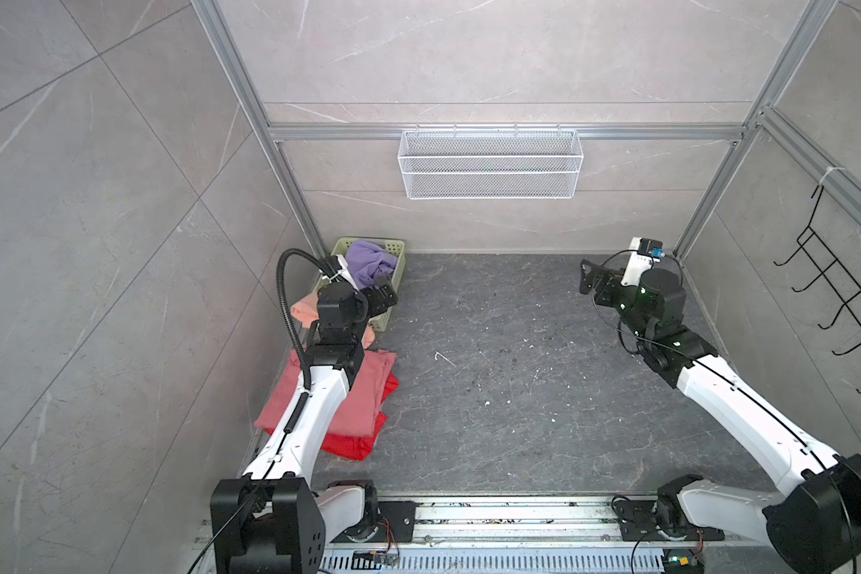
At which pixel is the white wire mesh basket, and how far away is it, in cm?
(435, 169), 95.3 cm
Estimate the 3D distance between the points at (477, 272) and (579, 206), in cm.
36.7
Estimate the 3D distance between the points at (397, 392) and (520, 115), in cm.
74.2
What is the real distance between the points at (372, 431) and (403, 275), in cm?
49.4
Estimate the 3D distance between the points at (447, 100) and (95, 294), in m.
0.74
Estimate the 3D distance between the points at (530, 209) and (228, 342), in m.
0.85
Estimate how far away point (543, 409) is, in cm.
90.3
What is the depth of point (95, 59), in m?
0.54
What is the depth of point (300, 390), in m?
0.53
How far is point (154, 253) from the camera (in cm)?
64.0
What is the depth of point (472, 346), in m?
1.01
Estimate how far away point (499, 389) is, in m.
0.93
